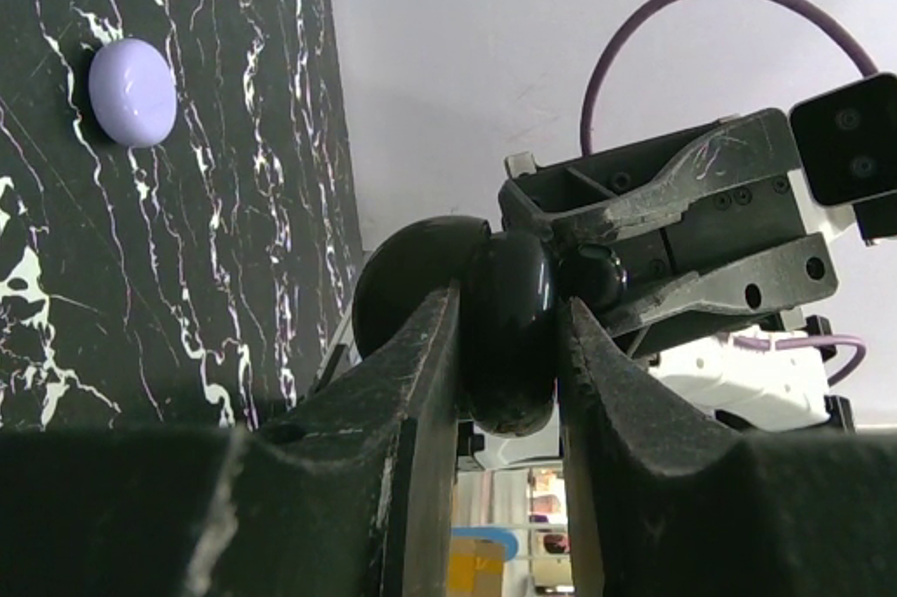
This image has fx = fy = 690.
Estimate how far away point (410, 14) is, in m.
0.726
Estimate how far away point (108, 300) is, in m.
0.306
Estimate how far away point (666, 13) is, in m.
0.722
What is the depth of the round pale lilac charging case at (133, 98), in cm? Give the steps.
True size: about 4.8 cm
Edges: (125, 39), (140, 147)
Apparent size = sqrt((140 - 125)^2 + (147 - 39)^2) = 109 px
Distance = focal length * true size / apparent size = 690 * 4.8 / 109 = 30.4 cm
